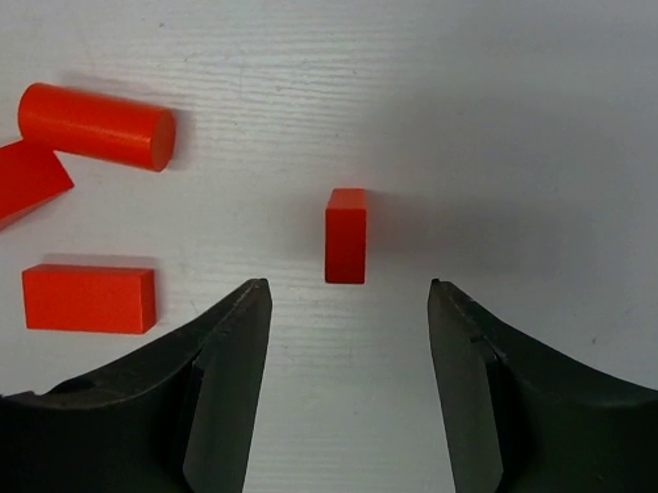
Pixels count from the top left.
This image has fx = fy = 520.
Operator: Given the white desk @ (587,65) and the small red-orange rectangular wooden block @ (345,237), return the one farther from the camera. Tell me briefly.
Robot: The white desk is the farther one.
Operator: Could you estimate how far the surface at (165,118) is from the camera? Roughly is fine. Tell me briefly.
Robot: It's about 191 mm away.
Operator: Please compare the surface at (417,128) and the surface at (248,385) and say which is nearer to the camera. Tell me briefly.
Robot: Going with the surface at (248,385).
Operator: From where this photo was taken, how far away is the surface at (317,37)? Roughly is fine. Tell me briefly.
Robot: That's 192 mm.
